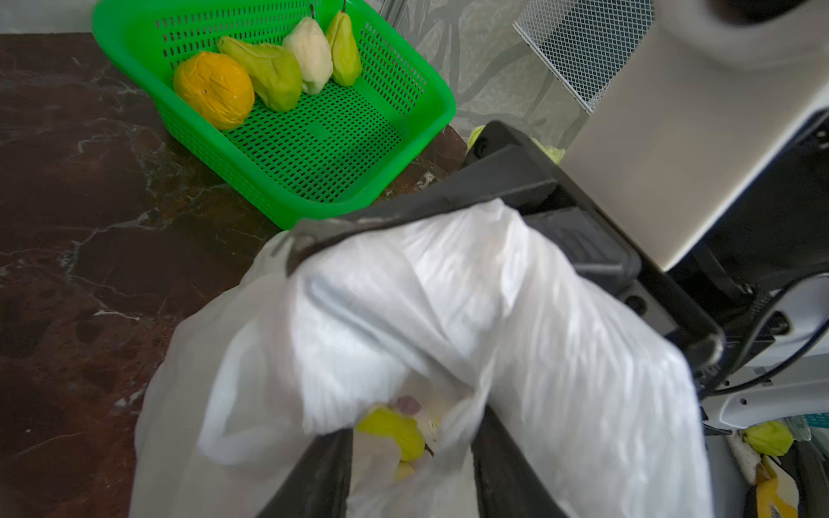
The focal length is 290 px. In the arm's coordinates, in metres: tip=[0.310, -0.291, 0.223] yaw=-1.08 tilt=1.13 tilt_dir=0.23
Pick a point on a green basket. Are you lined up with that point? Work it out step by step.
Green basket: at (312, 160)
Spot straight below the gripper: (292, 450)
Error right in the picture: about -0.044 m, after correcting for the viewing angle (in raw pixels, the point is right of the landing spot)
Error up in the picture: about 0.307 m
Picture right, in the arm's axes = (cos(yaw), sin(yaw)) = (cos(-1.08), sin(-1.08)) = (0.471, -0.882)
Picture up, in the arm's axes = (-sin(yaw), cos(yaw)) = (0.882, 0.471)
Move = error right * picture right + error up * picture up = -0.044 * (0.471, -0.882) + 0.307 * (0.882, 0.471) = (0.250, 0.183) m
New position = tip + move = (0.310, -0.291) + (0.250, 0.183) = (0.560, -0.108) m
Length of the move = sqrt(0.250^2 + 0.183^2) = 0.310 m
Lined up (within 0.02 m)? 0.310 >= 0.02, so no
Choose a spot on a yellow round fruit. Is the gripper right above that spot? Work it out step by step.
Yellow round fruit: at (211, 81)
Spot straight below the gripper: (292, 450)
Error right in the picture: about -0.157 m
Error up in the picture: about 0.292 m
Picture right, in the arm's axes = (cos(yaw), sin(yaw)) = (cos(-1.08), sin(-1.08)) = (0.471, -0.882)
Picture up, in the arm's axes = (-sin(yaw), cos(yaw)) = (0.882, 0.471)
Move = error right * picture right + error up * picture up = -0.157 * (0.471, -0.882) + 0.292 * (0.882, 0.471) = (0.184, 0.276) m
New position = tip + move = (0.310, -0.291) + (0.184, 0.276) = (0.494, -0.015) m
Length of the move = sqrt(0.184^2 + 0.276^2) = 0.332 m
Lined up (within 0.02 m)? 0.332 >= 0.02, so no
